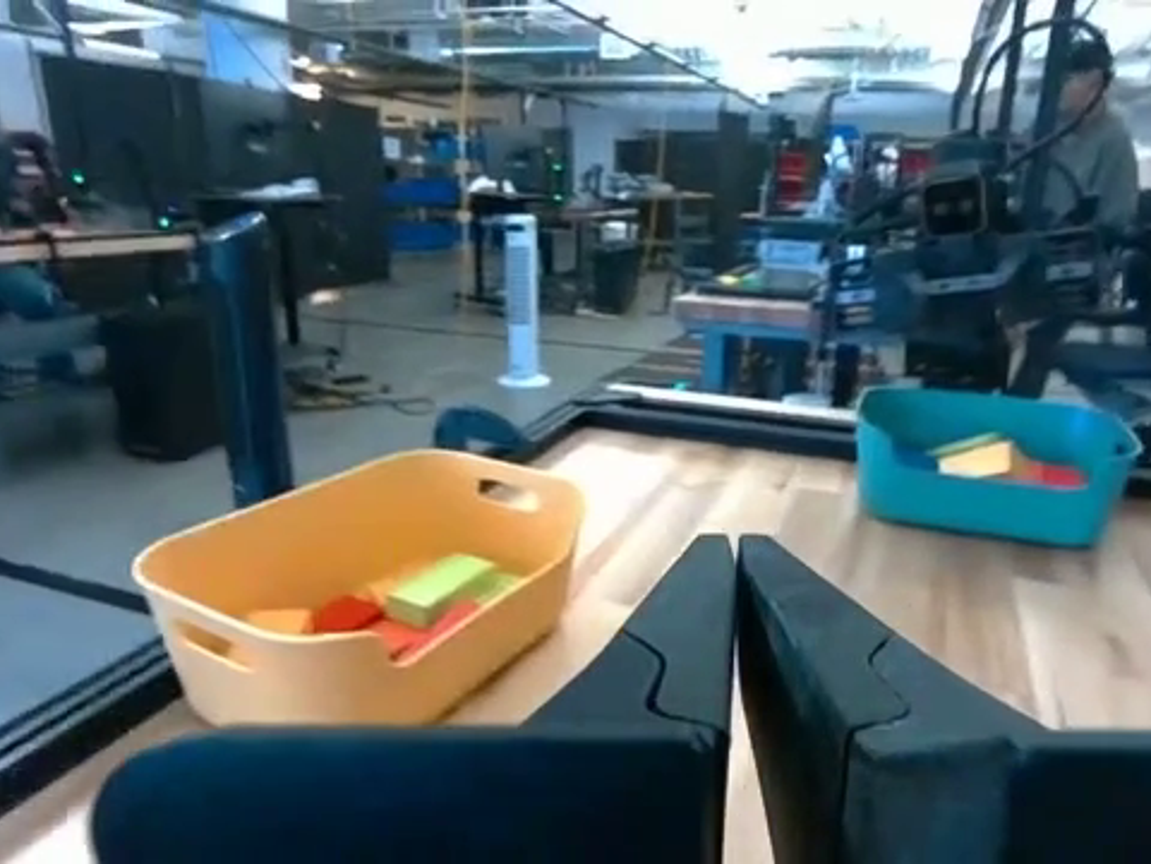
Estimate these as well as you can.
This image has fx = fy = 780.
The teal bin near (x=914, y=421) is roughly 0.189 m across.
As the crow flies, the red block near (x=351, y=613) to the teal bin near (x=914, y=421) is 0.489 m.
